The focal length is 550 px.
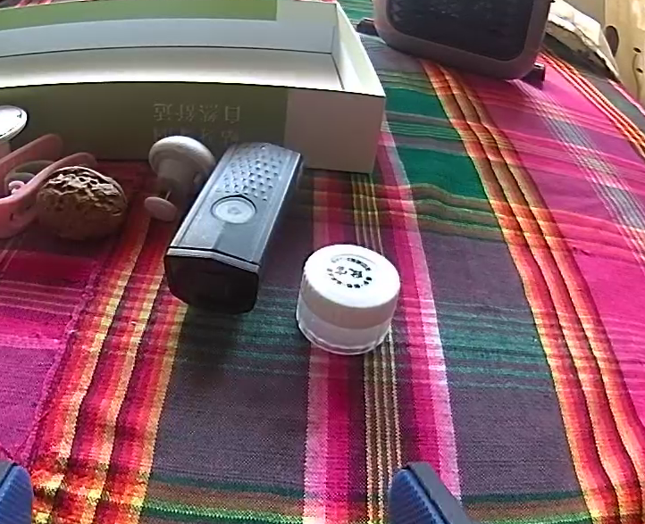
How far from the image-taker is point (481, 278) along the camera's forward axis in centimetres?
19.0

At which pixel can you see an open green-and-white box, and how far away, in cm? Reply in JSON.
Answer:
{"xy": [121, 108], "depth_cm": 19.5}

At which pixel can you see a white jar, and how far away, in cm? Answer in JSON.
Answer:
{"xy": [349, 300], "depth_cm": 14.3}

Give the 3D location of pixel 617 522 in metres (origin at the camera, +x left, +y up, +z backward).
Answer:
(-0.085, -0.066, -0.123)

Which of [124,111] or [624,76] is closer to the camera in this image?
[124,111]

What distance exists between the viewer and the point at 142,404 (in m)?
0.130

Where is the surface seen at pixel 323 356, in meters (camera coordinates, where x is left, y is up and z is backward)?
(-0.001, -0.026, -0.152)

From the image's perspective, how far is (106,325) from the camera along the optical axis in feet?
0.487

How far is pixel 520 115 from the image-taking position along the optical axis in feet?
1.034

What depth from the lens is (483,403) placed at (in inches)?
5.83

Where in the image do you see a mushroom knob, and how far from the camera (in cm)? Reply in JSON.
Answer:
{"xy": [180, 157], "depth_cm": 18.3}

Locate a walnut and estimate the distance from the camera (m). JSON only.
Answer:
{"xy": [81, 202], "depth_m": 0.159}

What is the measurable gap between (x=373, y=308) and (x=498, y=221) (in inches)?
3.98

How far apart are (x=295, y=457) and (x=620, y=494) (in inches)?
3.71

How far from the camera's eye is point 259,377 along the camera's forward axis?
0.471 feet

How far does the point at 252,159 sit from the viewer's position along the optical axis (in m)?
0.184

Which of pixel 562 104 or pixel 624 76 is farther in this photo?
pixel 624 76

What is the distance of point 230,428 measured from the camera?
0.427 feet

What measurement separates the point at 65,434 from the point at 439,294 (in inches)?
4.81

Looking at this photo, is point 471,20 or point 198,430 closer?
point 198,430

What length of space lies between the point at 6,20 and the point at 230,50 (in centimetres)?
14.7
